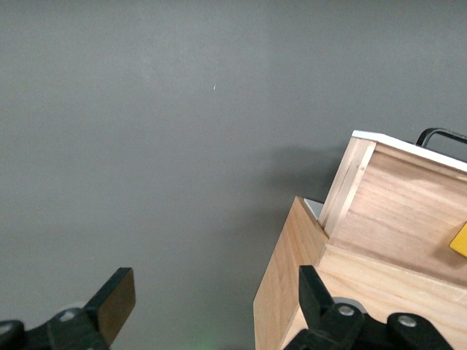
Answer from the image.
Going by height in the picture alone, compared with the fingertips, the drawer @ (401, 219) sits higher.
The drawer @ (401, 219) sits 33.1 cm from the gripper's fingertips.
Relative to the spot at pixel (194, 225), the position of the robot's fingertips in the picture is lower.
